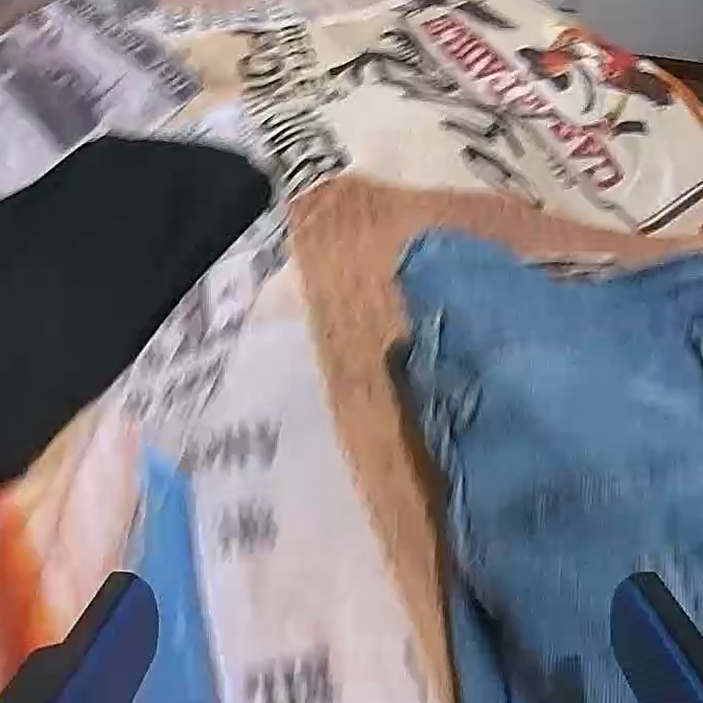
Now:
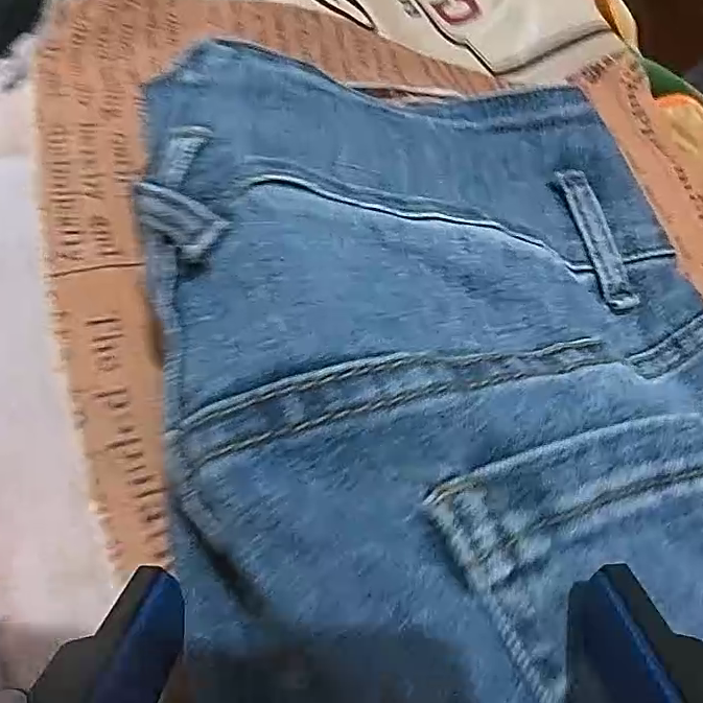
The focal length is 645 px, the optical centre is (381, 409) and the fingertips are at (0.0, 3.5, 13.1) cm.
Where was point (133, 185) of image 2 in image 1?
[387, 344]
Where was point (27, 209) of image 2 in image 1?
[309, 361]
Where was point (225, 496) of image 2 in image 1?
[500, 575]
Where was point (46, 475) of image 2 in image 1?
[351, 556]
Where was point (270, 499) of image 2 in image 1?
[529, 576]
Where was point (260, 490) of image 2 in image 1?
[523, 570]
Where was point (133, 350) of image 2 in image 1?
[404, 466]
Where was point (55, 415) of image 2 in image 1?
[354, 513]
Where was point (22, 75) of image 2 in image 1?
[274, 251]
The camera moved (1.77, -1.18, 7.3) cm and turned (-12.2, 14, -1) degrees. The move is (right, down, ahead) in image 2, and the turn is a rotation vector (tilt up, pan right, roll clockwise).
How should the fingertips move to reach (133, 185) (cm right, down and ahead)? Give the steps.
Match in image 1: (387, 344)
Lens distortion: too large to triangulate
Estimated depth ~ 19.5 cm
Right of the camera ~ -8.3 cm
Down from the camera ~ -7.5 cm
From the fingertips = (right, down, depth) - fingertips = (-8.3, -7.5, 19.5) - (0.0, 3.5, 13.1) = (-8.3, -11.0, 6.4) cm
If I closed now, would that point be between the fingertips? no
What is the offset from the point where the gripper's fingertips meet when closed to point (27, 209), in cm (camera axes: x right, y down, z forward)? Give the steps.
Match in image 1: (309, 361)
Lens distortion: too large to triangulate
Estimated depth ~ 17.6 cm
Right of the camera ~ -11.3 cm
Down from the camera ~ -6.4 cm
From the fingertips = (right, down, depth) - fingertips = (-11.3, -6.4, 17.6) - (0.0, 3.5, 13.1) = (-11.3, -9.9, 4.5) cm
If I closed now, would that point be between the fingertips? no
